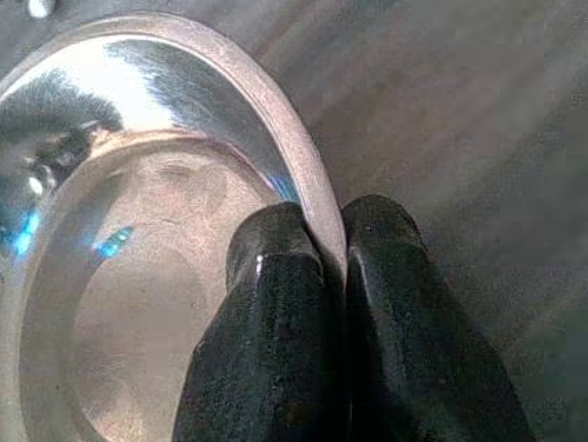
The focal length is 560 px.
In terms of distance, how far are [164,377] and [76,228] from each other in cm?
5.9

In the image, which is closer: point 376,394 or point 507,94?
point 376,394

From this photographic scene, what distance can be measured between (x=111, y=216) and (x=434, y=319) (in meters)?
0.122

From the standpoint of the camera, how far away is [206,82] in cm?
12.4

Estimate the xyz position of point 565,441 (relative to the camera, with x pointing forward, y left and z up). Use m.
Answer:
(0.083, -0.039, -0.032)

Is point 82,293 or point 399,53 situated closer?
point 399,53

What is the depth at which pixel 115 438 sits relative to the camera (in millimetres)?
146

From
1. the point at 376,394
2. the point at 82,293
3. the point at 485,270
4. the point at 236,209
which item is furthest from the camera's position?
the point at 82,293

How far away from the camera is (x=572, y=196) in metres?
0.094

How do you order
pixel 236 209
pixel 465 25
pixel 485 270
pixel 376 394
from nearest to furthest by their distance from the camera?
pixel 376 394 → pixel 485 270 → pixel 465 25 → pixel 236 209

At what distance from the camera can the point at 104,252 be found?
0.164 meters

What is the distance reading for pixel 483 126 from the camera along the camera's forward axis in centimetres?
10.6

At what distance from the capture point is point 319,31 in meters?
0.142

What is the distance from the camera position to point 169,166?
0.155 meters

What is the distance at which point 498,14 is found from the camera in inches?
4.43

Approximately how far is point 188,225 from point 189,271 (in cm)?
1.2

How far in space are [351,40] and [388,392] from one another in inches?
3.84

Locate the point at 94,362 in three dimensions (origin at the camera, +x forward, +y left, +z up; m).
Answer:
(0.156, 0.056, -0.039)

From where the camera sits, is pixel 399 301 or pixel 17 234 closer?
pixel 399 301

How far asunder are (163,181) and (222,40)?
5.4 centimetres

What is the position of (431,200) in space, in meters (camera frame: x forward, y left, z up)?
(0.105, -0.025, 0.004)

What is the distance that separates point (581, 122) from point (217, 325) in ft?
0.232

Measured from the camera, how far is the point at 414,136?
11.4 cm
